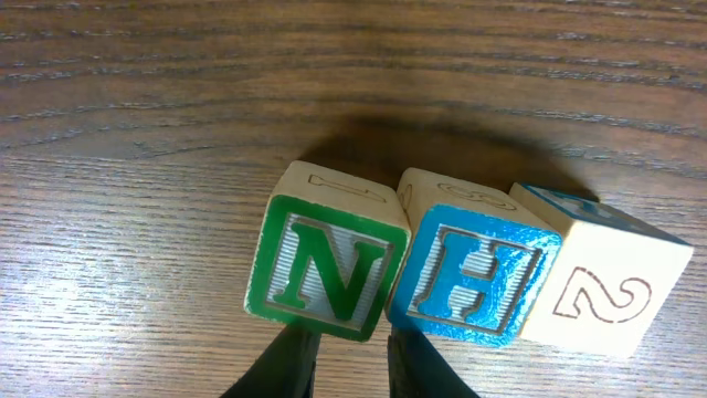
Q1. the depth at the blue block at column 482, row 255? Answer in centimeters. Round it.
A1. about 7 centimetres

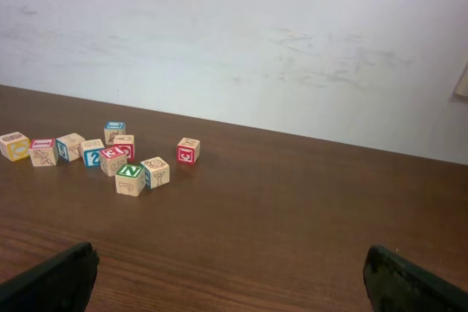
Q2. the depth at the pale block at column 157, row 167? Answer in centimeters. Round it.
A2. about 39 centimetres

